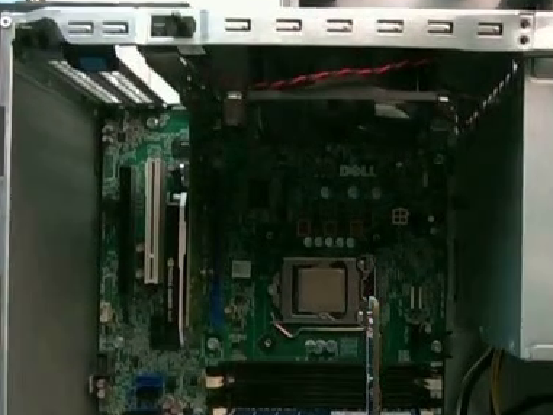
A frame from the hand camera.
Q1. Who's farther from the camera here, the surface at [334, 164] or the surface at [138, 16]?
A1. surface at [334, 164]

Q2. Need the farther of the surface at [527, 321] and the surface at [28, 221] from the camera.
A2. surface at [28, 221]

Q3. Give the depth of the surface at [173, 58] relative to the camera. Use inches. Round it. Digits only.
A3. 12

Q4. What's the z-distance of the surface at [402, 164] from the camera (inches)? Round it. Digits only.
A4. 16

Q5. What's the z-distance of the surface at [418, 100] from the camera (inches)? Round it. Digits only.
A5. 10

